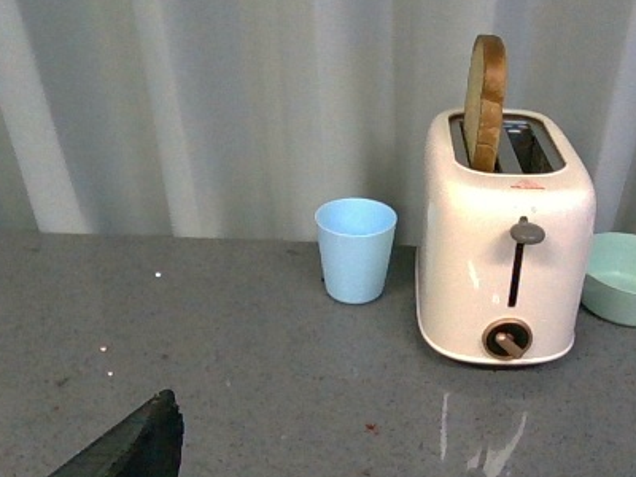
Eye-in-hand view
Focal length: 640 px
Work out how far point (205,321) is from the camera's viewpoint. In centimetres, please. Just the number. 61
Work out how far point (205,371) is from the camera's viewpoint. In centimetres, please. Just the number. 54
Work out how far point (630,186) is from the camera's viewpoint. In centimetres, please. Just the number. 68
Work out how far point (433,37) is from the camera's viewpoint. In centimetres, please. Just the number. 63
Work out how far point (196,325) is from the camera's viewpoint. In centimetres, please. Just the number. 60
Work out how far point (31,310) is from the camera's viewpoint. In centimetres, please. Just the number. 63
